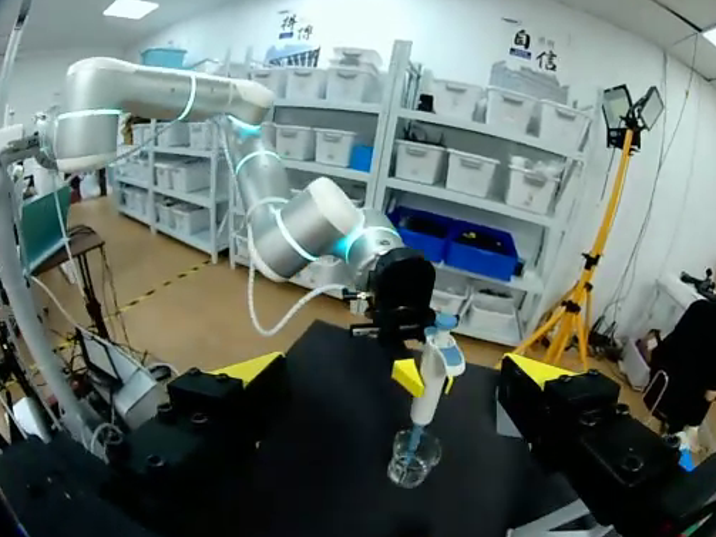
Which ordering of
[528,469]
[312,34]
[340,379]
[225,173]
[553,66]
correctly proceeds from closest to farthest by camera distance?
[528,469] < [340,379] < [553,66] < [312,34] < [225,173]

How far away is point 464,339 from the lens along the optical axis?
195.0 centimetres

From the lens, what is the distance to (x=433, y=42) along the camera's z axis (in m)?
1.70

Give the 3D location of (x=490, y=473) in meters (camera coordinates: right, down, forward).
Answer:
(0.199, 0.339, 0.369)

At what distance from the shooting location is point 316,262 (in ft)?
6.63

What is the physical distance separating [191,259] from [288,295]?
1.08 m

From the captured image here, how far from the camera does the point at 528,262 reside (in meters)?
1.99

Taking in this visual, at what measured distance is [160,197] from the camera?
2.82 meters

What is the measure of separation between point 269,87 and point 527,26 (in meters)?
1.94

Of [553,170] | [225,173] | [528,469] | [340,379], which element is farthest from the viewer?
[225,173]

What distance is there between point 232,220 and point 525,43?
8.640ft

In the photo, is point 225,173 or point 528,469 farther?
point 225,173

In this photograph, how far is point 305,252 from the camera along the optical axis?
44.6cm

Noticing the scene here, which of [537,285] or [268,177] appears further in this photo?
[537,285]

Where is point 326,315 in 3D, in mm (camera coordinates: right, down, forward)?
(-217, 320, 2035)

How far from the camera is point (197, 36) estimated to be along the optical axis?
235.9 centimetres

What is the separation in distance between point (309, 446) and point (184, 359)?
1.40 m

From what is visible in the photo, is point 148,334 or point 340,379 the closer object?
point 340,379

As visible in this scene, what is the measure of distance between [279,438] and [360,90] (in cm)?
183.7

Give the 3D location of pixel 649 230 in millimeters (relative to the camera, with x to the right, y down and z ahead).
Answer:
(2200, -258, 1460)

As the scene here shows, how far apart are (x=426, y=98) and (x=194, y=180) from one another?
220.0 centimetres

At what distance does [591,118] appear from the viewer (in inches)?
44.10

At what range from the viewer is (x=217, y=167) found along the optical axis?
216.4 centimetres
